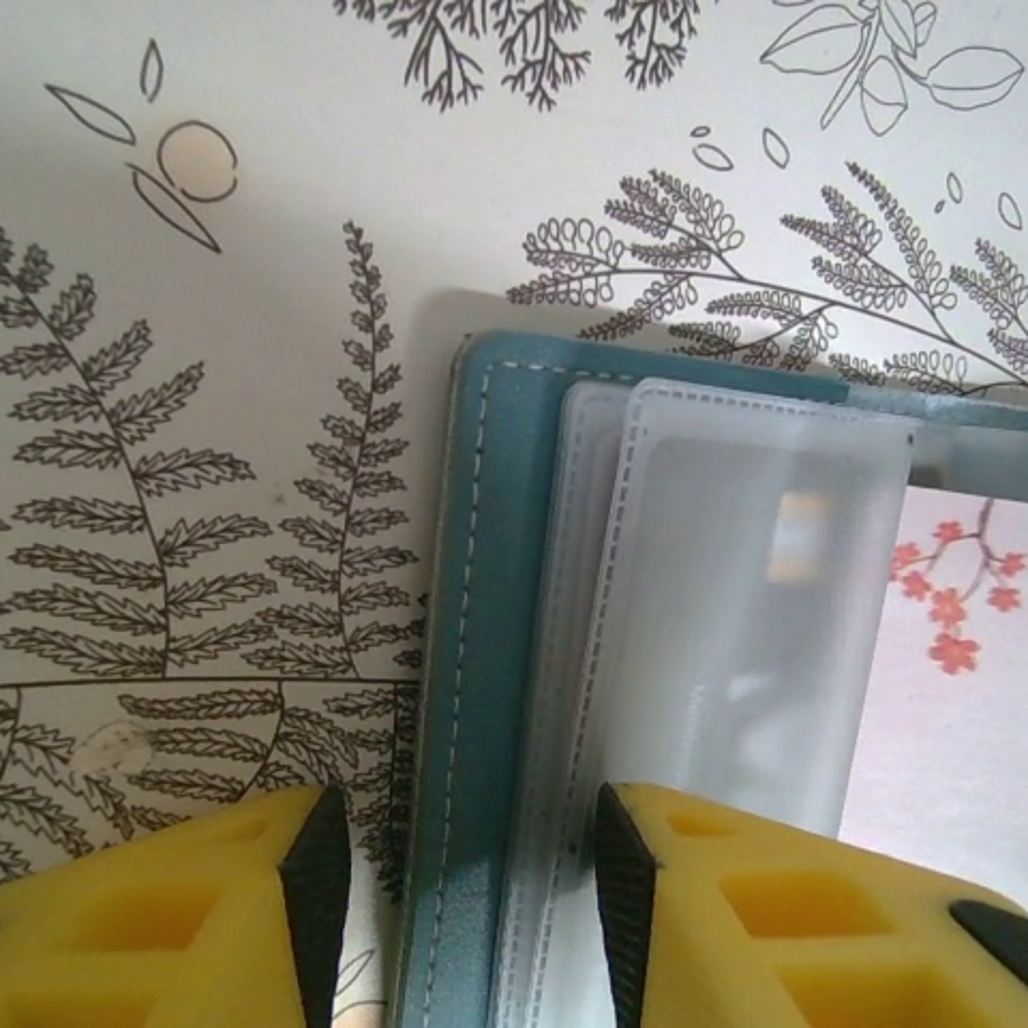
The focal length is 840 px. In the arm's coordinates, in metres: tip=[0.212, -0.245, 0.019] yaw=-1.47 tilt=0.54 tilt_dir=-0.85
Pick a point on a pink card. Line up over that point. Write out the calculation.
Pink card: pixel (992, 765)
Going straight down, the gripper lands at: (470, 819)
Gap right in the picture ≈ 0.072 m
Gap up in the picture ≈ -0.003 m
Picture right, in the arm's axes = (cos(yaw), sin(yaw)) = (cos(-1.47), sin(-1.47)) = (0.101, -0.995)
Picture up, in the arm's axes = (-sin(yaw), cos(yaw)) = (0.995, 0.101)
Move = gap right × picture right + gap up × picture up = 0.072 × (0.101, -0.995) + (-0.003) × (0.995, 0.101) = (0.004, -0.072) m
Goal = tip + move = (0.212, -0.245) + (0.004, -0.072) = (0.216, -0.317) m
Distance to move = √(0.004² + (-0.072)²) = 0.072 m
Lined up already (within 0.02 m)? 0.072 ≥ 0.02, so no
